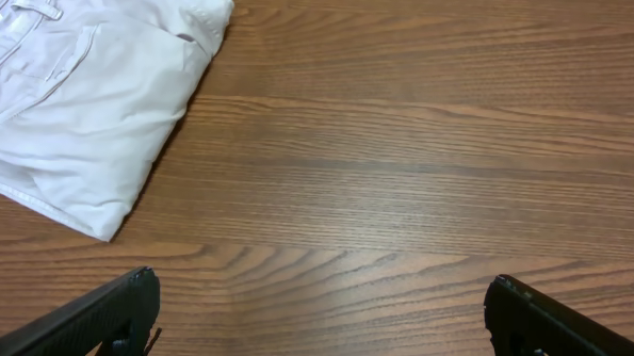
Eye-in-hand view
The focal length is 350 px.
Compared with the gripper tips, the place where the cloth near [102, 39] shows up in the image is higher.
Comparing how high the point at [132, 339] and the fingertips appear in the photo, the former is lower.
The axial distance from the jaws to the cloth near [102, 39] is 29.0 centimetres.
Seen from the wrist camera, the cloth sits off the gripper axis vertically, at 3.4 centimetres up.
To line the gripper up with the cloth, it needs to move 22.1 centimetres left.
